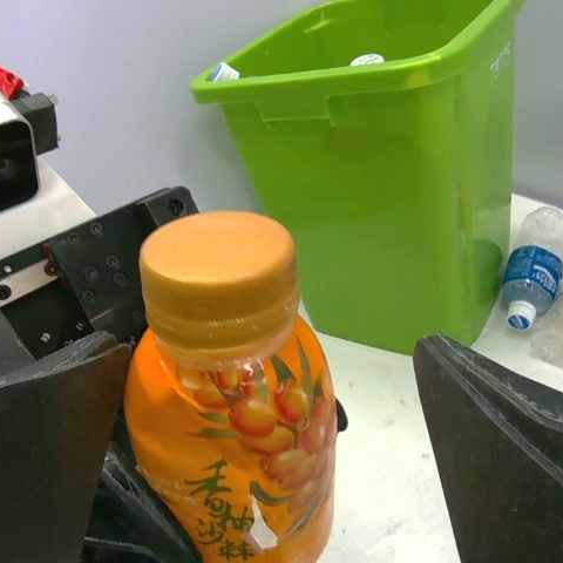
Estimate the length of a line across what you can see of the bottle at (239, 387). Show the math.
Actual size ~ 5.7 cm
Edge pixels: (126, 387), (332, 387)
Apparent size = 332 - 126 = 206 px
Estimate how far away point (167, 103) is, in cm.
65.9
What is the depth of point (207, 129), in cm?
70.1
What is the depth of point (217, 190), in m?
0.75
